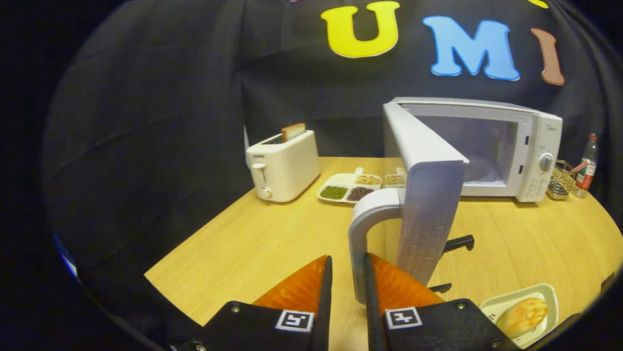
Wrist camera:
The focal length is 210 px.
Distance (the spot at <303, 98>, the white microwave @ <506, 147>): 749 mm
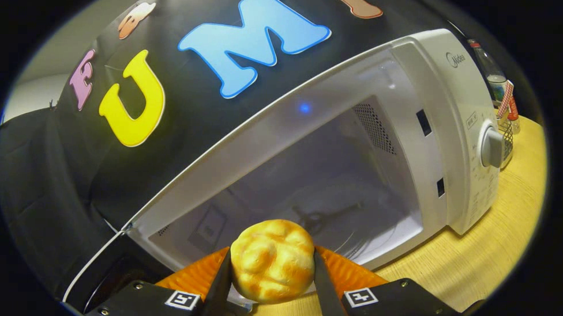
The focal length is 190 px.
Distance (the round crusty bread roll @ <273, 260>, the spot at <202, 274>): 45 mm
